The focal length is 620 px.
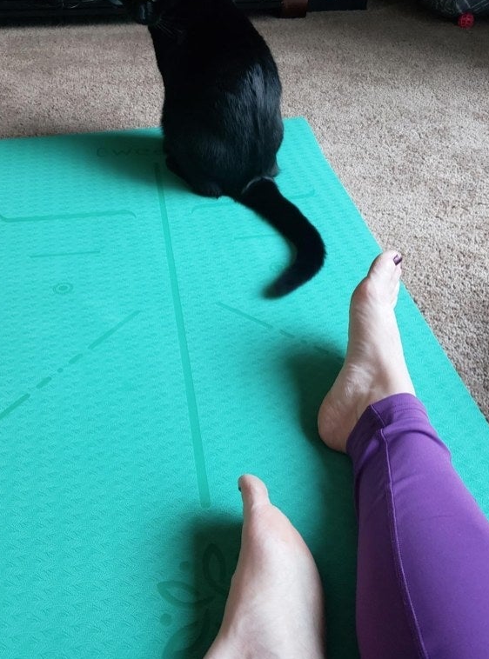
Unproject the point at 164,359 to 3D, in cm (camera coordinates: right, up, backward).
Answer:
(-13, -5, -101)

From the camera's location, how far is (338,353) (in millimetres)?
1029

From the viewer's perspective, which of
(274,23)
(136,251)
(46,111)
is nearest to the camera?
(136,251)

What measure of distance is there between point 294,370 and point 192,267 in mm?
311

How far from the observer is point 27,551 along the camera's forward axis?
784mm

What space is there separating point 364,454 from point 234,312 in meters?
0.41

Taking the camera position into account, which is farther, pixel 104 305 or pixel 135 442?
pixel 104 305

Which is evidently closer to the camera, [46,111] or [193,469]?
[193,469]

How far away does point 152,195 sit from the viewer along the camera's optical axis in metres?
1.36

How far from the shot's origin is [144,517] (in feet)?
2.69

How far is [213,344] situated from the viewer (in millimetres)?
1039

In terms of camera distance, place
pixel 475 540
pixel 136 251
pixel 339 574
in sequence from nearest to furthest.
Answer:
pixel 475 540
pixel 339 574
pixel 136 251

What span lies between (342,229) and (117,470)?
0.68 meters

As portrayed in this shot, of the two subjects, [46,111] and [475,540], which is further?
[46,111]

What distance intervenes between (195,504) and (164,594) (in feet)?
0.40

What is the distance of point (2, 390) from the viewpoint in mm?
961

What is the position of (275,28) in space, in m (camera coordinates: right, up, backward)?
(0.11, 1.03, -2.09)

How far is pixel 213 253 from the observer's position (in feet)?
3.97

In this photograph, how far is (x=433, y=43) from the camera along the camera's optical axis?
1978 mm

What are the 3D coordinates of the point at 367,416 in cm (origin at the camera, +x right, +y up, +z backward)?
(16, -11, -81)

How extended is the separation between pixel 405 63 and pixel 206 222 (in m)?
1.02

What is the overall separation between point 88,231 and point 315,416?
63 centimetres

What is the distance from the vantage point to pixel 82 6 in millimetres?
2051
